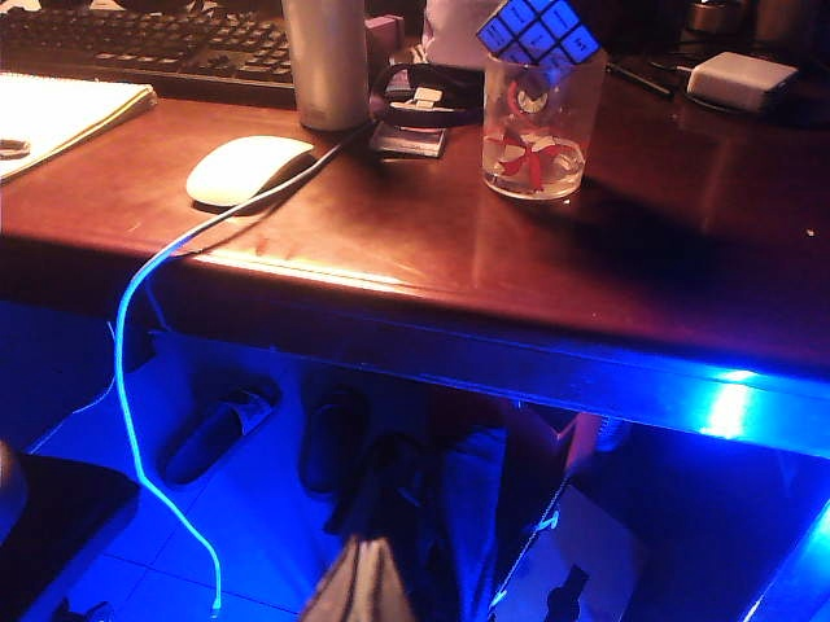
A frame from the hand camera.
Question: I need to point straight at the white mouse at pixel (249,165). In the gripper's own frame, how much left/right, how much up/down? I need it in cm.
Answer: 12.4 cm to the left; 3.6 cm down.

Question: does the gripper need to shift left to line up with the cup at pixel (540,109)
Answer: No.

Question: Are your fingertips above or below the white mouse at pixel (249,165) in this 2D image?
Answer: Below.

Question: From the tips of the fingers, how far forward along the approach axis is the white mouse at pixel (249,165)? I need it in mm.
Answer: 367 mm.

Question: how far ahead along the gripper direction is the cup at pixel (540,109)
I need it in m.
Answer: 0.337 m.

